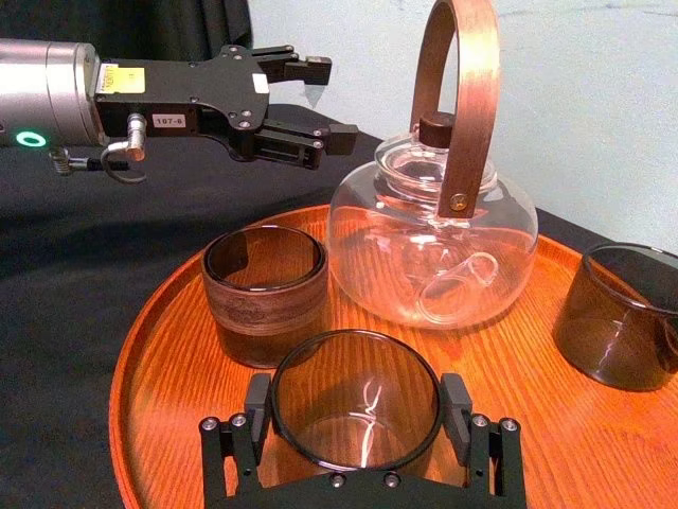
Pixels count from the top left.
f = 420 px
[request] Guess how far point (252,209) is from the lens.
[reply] 16.3 in
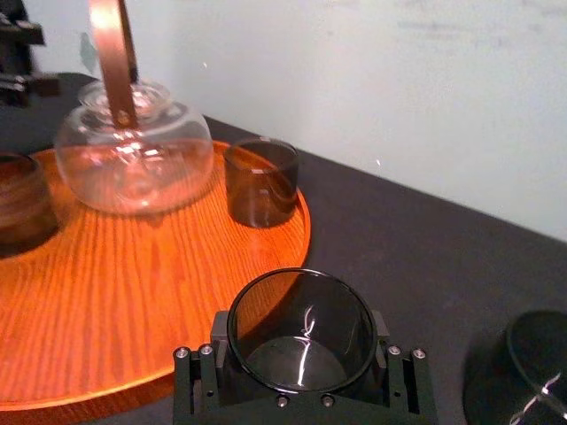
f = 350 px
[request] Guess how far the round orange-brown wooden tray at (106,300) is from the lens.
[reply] 9.4 in
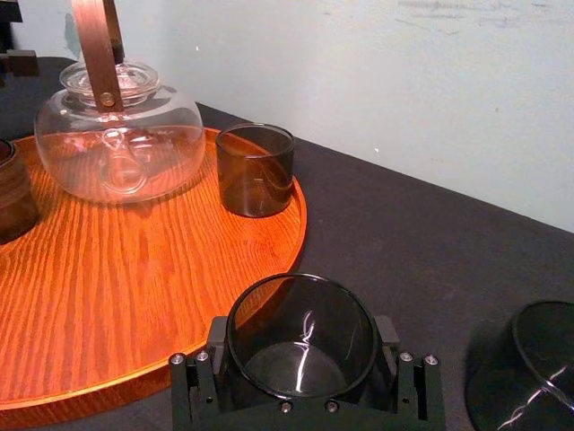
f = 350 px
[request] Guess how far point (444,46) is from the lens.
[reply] 12.7 in
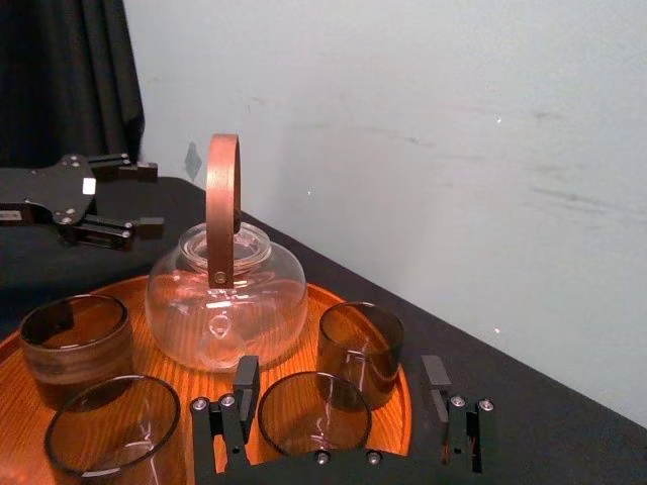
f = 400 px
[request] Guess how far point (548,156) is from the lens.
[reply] 13.0 in
